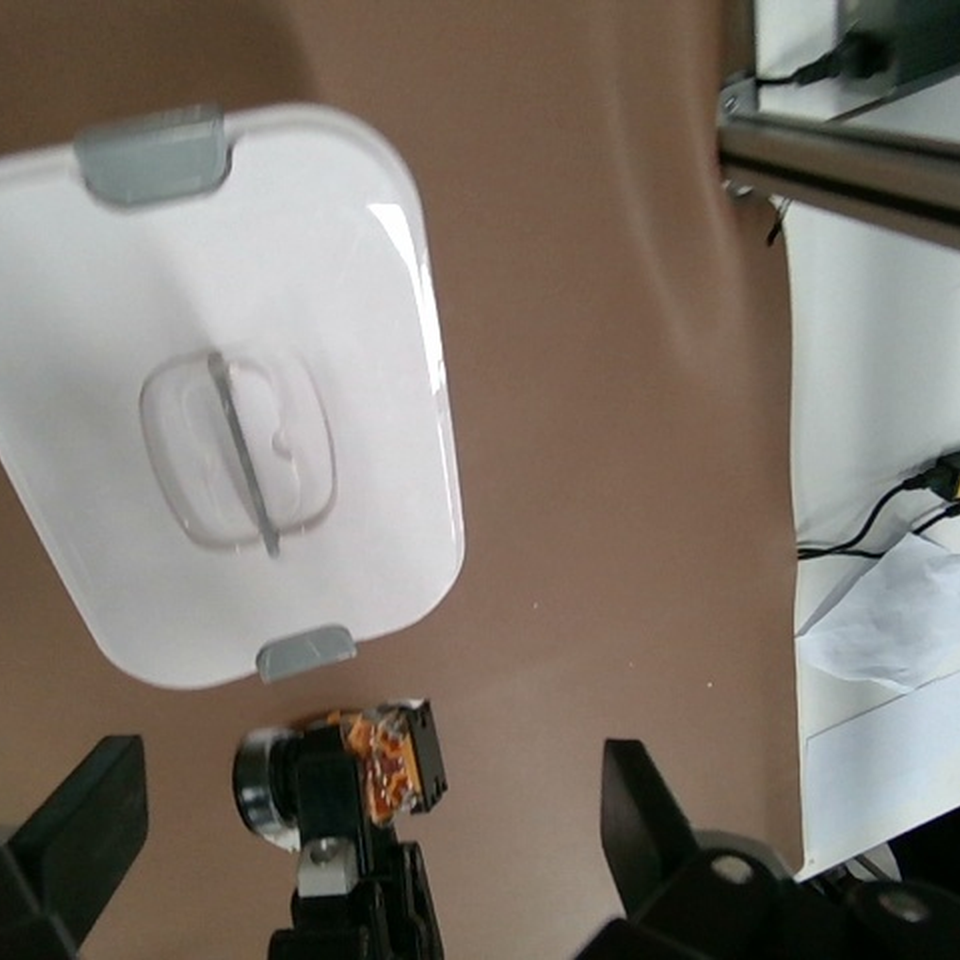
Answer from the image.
The lid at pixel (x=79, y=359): how far in front of the fingers, along the direction the hand points? (Unit: centimeters) Digits only.
Answer: 22.4
You're trying to reach the lid. Move left or right?
Answer: left
image from the wrist: is it up or down to get on the lid
Answer: up
